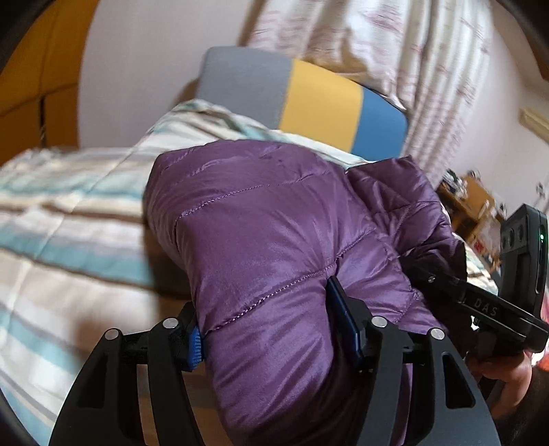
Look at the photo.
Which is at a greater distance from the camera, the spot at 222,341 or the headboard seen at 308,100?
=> the headboard seen at 308,100
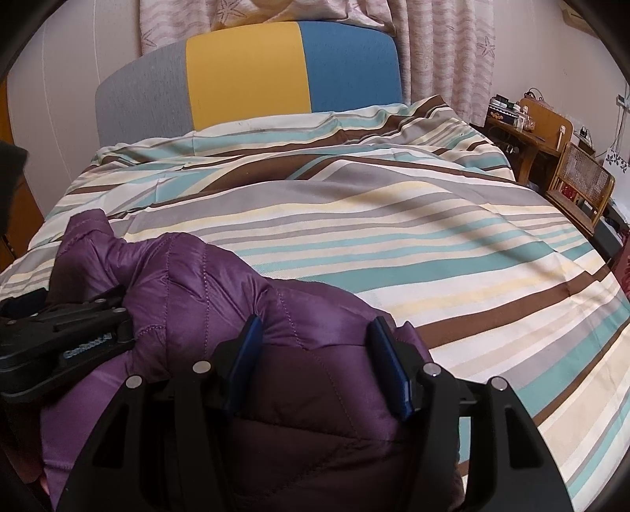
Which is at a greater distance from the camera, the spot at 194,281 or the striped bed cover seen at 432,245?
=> the striped bed cover seen at 432,245
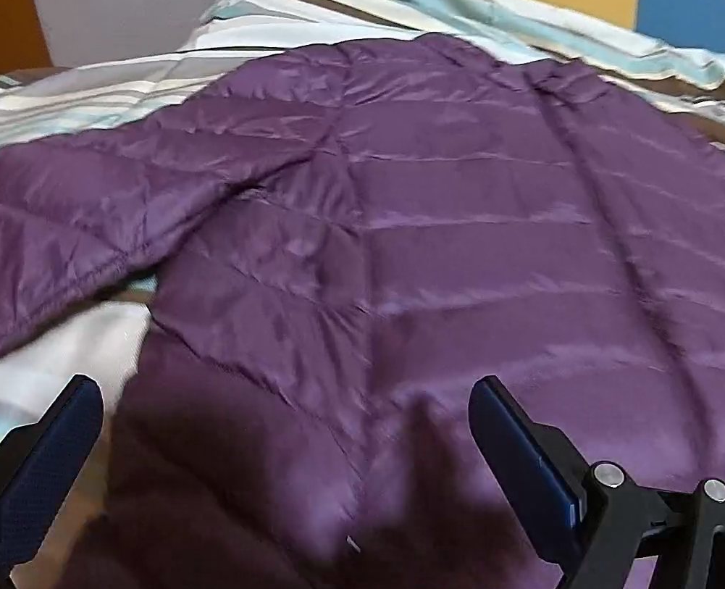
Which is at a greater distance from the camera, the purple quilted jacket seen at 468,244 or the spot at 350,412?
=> the purple quilted jacket seen at 468,244
